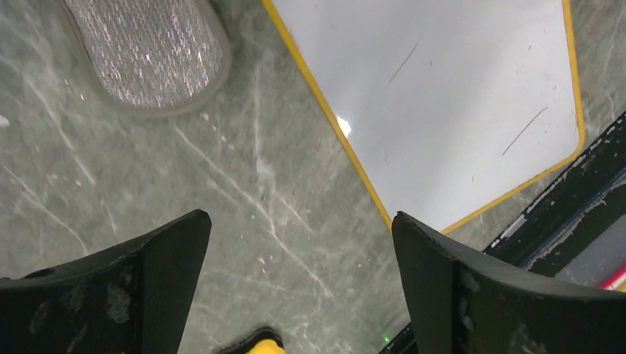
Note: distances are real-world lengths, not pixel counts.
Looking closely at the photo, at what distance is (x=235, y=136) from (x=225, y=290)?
0.159 m

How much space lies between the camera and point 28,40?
200 mm

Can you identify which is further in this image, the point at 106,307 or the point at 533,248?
the point at 533,248

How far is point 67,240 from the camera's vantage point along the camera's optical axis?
0.855 feet

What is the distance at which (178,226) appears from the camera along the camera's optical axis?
0.386 feet

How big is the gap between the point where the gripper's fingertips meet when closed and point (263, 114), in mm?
124

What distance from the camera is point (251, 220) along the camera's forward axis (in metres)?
0.285

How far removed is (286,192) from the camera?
0.280 meters

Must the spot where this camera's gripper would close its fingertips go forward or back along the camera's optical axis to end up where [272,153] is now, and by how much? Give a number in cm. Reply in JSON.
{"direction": "forward", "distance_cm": 11.3}

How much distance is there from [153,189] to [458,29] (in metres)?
0.273

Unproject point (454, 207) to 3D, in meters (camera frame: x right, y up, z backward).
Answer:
(0.144, -0.029, -0.321)

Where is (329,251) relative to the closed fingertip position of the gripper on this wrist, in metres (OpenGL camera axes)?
(0.023, -0.055, -0.168)

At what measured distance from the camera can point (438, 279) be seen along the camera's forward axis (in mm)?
95

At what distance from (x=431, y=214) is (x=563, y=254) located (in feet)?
0.659

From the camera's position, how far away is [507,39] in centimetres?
25.5

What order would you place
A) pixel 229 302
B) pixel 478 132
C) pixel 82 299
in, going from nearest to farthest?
1. pixel 82 299
2. pixel 478 132
3. pixel 229 302

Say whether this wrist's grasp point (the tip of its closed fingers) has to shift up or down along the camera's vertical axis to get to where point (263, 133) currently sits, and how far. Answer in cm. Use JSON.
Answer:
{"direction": "up", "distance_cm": 5.4}

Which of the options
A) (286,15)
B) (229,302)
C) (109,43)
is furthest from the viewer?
(229,302)

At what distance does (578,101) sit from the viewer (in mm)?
295

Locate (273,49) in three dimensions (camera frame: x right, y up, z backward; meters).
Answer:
(-0.028, 0.094, -0.229)

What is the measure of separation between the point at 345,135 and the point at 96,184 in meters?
0.201

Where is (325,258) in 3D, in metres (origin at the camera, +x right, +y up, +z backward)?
(0.014, -0.080, -0.320)

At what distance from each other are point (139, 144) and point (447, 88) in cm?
25.0

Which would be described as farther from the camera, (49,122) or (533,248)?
(533,248)

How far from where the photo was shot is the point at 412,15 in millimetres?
235

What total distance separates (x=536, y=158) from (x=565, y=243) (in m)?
0.136

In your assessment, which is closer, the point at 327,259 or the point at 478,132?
the point at 478,132
